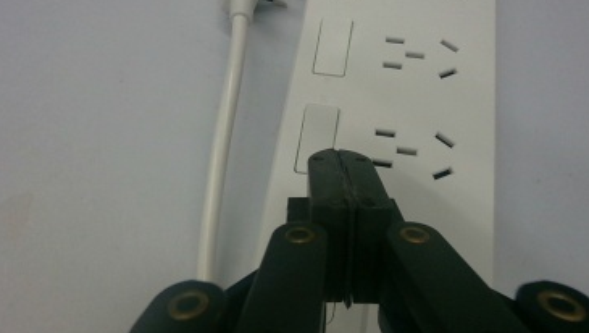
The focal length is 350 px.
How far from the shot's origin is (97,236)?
161 mm

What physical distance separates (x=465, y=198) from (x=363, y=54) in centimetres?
7.1

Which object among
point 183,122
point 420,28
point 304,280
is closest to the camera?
point 304,280

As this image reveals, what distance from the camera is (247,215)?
0.516 ft

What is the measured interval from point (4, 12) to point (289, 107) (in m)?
0.19

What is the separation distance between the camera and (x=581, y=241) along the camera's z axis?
141 mm

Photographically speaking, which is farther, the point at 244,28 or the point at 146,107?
the point at 146,107

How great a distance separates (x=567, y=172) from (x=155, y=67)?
0.20 metres

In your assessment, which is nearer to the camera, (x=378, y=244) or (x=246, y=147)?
(x=378, y=244)

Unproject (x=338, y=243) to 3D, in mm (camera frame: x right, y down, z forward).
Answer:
(10, 17, 78)

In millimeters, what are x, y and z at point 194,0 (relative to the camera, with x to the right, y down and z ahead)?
(-56, -93, 195)

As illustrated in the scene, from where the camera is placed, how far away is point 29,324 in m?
0.15

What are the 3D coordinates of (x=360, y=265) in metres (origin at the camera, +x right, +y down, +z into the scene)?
(0.015, 0.022, 0.077)

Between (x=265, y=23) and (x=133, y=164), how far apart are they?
0.10 m

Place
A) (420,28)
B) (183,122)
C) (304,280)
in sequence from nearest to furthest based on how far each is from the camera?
(304,280) → (420,28) → (183,122)

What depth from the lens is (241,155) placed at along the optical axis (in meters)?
0.17

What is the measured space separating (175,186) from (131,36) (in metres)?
0.09

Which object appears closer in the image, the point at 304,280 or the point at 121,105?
the point at 304,280

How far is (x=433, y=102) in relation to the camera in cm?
13.8

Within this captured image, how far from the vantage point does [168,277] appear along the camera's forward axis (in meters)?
0.15

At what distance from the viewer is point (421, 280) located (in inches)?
2.34

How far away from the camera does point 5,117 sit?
18.5 centimetres

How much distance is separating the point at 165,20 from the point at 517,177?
0.637 feet
